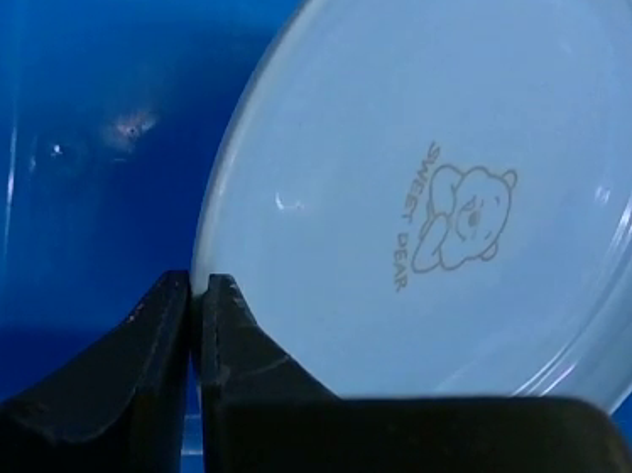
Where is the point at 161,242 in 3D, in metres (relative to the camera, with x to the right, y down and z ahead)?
(-0.060, 0.002, 0.253)

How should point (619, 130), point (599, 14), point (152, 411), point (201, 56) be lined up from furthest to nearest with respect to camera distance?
1. point (201, 56)
2. point (619, 130)
3. point (599, 14)
4. point (152, 411)

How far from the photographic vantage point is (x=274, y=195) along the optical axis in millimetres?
152

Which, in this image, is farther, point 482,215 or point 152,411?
point 482,215

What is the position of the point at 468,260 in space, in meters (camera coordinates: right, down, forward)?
(0.044, 0.007, 0.202)

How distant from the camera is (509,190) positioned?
19.8cm

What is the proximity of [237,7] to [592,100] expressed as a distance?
0.140 meters

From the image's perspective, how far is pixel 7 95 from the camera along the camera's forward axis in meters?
0.229

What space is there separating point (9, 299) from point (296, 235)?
0.129 m

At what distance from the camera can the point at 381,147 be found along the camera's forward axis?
6.51 inches

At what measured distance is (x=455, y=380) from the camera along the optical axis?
0.720 feet

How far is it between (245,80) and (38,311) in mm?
122

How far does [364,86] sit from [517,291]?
0.100 m

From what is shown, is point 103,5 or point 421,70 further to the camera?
point 103,5

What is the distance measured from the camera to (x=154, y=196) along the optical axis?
252mm

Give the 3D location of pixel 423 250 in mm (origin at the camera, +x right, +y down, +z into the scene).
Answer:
(29, 4, 190)

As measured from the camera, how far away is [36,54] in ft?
0.771

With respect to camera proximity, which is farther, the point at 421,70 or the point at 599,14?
the point at 599,14

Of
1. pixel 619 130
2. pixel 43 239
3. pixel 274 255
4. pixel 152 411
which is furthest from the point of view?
pixel 43 239

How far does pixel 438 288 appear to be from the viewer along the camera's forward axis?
19.9 centimetres

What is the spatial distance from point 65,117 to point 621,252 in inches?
7.98

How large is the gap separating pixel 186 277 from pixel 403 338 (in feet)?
0.276

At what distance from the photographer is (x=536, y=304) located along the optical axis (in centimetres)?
22.7
